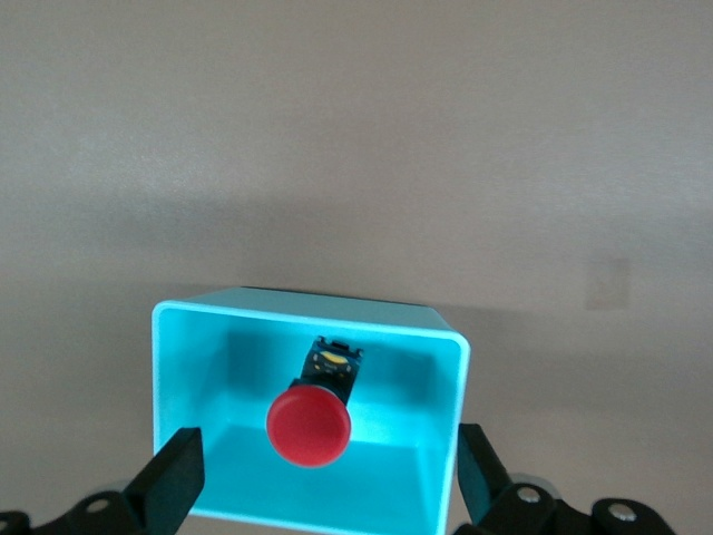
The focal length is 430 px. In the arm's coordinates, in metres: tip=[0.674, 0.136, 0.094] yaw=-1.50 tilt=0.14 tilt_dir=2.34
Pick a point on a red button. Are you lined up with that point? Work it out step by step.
Red button: pixel (309, 426)
Going straight down, the gripper lands at: (343, 401)
Offset right in the picture ≈ -0.015 m
Offset up in the picture ≈ -0.010 m
Picture right, in the arm's axes = (cos(yaw), sin(yaw)) = (cos(-1.50), sin(-1.50)) = (0.071, -0.997)
Picture up, in the arm's axes = (-sin(yaw), cos(yaw)) = (0.997, 0.071)
Move = offset right × picture right + offset up × picture up = -0.015 × (0.071, -0.997) + (-0.010) × (0.997, 0.071) = (-0.011, 0.014) m
New position = tip + move = (0.674, 0.136) + (-0.011, 0.014) = (0.663, 0.150) m
Distance to move = √((-0.011)² + 0.014²) = 0.018 m
Lined up (within 0.02 m)? 0.018 < 0.02, so yes
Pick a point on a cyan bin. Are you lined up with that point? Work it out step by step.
Cyan bin: pixel (302, 313)
Going straight down, the gripper lands at: (343, 401)
Offset right in the picture ≈ -0.020 m
Offset up in the picture ≈ 0.037 m
Picture right, in the arm's axes = (cos(yaw), sin(yaw)) = (cos(-1.50), sin(-1.50)) = (0.071, -0.997)
Picture up, in the arm's axes = (-sin(yaw), cos(yaw)) = (0.997, 0.071)
Move = offset right × picture right + offset up × picture up = -0.020 × (0.071, -0.997) + 0.037 × (0.997, 0.071) = (0.035, 0.023) m
New position = tip + move = (0.674, 0.136) + (0.035, 0.023) = (0.709, 0.159) m
Distance to move = √(0.035² + 0.023²) = 0.042 m
Lined up (within 0.02 m)? 0.042 ≥ 0.02, so no
